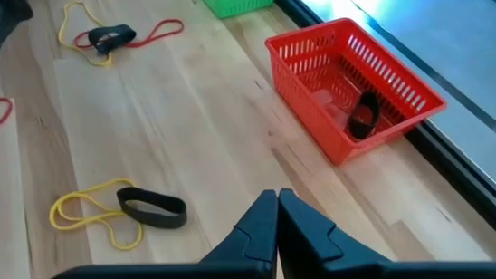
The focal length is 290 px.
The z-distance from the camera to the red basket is 347 mm.
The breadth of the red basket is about 116 mm.
